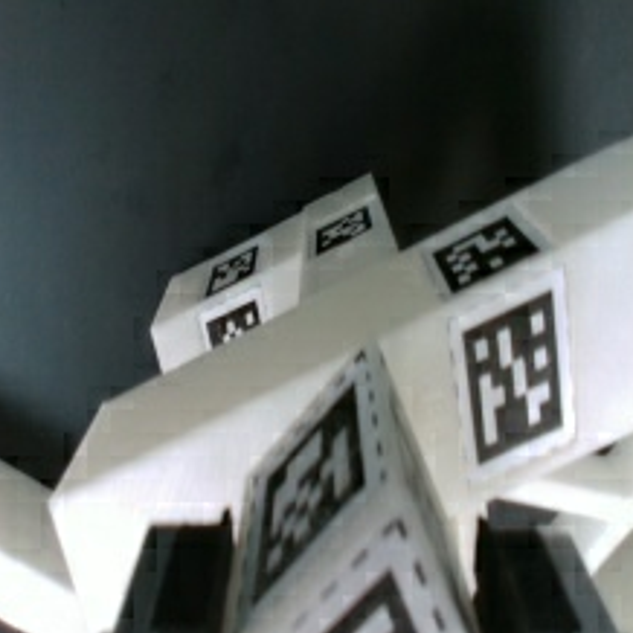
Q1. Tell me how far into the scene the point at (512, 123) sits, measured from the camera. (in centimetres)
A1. 19.1 centimeters

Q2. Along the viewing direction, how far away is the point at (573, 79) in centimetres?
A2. 18.7 centimeters

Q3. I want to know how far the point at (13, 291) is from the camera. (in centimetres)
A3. 20.5 centimeters

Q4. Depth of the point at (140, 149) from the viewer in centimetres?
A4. 19.3 centimeters

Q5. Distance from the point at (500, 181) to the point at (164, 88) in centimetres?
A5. 14.2 centimeters

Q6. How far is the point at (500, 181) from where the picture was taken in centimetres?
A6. 19.5 centimeters

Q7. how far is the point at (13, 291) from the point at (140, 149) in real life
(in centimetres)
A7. 7.0 centimeters

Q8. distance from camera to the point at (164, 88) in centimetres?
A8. 18.8 centimeters

